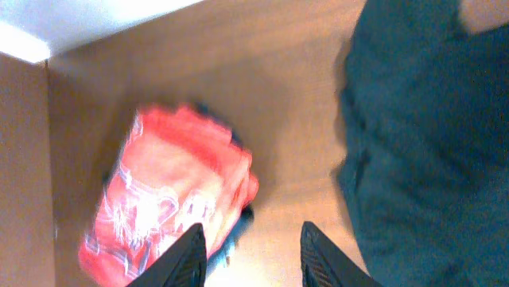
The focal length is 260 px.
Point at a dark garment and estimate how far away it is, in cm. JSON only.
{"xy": [423, 176], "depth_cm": 38.2}
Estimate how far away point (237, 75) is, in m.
0.48
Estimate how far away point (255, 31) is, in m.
0.48
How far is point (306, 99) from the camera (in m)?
0.44
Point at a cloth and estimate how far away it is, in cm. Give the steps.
Position in the image: (184, 183)
Edge pixels: (109, 180), (228, 232)
Size in pixels = √((228 - 109)² + (232 - 180)²) = 130 px
Real size ≈ 17.9 cm
Distance from the camera = focal length × real size / size in pixels = 260 × 17.9 / 130 = 35.8 cm
